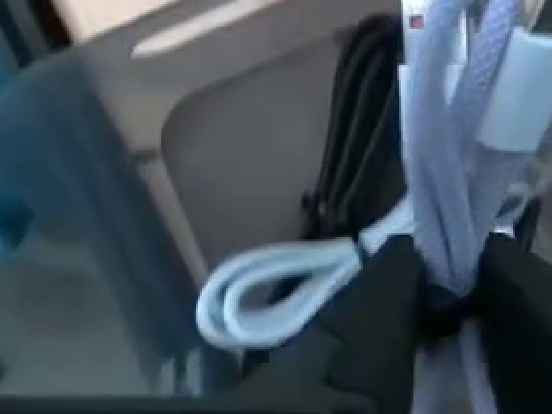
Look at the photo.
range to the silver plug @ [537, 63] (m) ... 0.076
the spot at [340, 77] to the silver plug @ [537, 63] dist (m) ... 0.125
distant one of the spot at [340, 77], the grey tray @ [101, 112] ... grey tray @ [101, 112]
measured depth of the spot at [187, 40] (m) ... 0.223
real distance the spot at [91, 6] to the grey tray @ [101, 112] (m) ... 0.039
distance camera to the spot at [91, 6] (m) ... 0.235
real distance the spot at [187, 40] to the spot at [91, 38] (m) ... 0.035
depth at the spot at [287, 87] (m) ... 0.214
